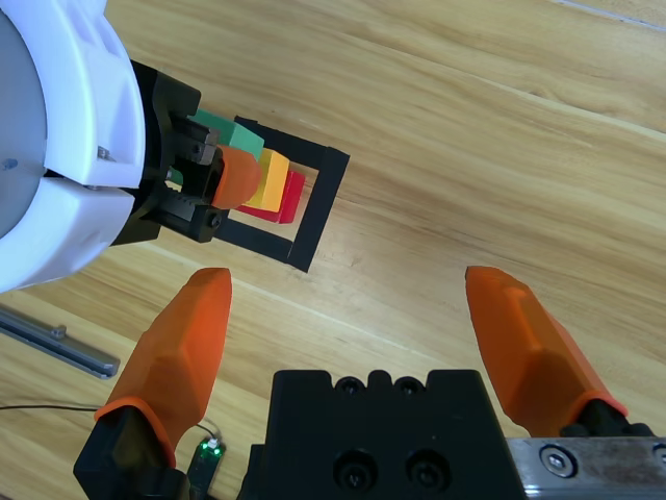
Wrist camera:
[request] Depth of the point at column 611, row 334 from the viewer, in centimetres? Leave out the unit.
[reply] 31.1
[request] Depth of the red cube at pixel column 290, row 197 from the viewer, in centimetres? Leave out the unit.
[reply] 31.0
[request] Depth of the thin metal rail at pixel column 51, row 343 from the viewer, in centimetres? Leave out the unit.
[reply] 37.3
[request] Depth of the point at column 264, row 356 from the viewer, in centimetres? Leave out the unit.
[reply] 35.6
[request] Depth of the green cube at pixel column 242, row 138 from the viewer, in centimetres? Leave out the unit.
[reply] 21.8
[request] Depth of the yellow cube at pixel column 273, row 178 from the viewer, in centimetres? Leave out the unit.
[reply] 26.6
